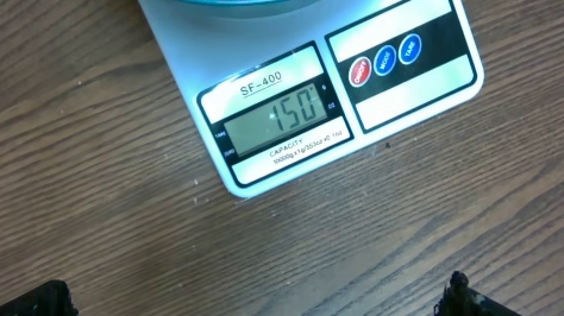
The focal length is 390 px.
What's the length of the vector from the surface at (183, 227) to the surface at (382, 305) (m)? Reply in plain English. The straight-line distance between the surface at (183, 227) and the surface at (382, 305) is 0.126 metres.
What distance is the surface at (382, 305) from the camera at (m)? Reply in plain English. Along the camera's viewing axis, the surface at (382, 305) is 0.230 metres out.
Compute the depth of the surface at (190, 184) in camera coordinates. [m] Reply in plain English. The camera is separated from the surface at (190, 184) by 0.222 metres.
How far is the surface at (551, 43) located from the surface at (519, 98) (m)? Reply in plain English. Measured point to point, the surface at (551, 43) and the surface at (519, 98) are 0.036 metres apart.
depth from camera for the surface at (519, 98)
[m] Reply in plain English. In this image, the depth of the surface at (519, 98) is roughly 0.230 metres.
0.28 metres — is the surface at (22, 159) closer than that to the camera? Reply YES or NO. YES.
Give an estimate of the distance between the surface at (22, 159) and the surface at (424, 264). [m] Reply in plain English. Measured point to point, the surface at (22, 159) and the surface at (424, 264) are 0.243 metres apart.
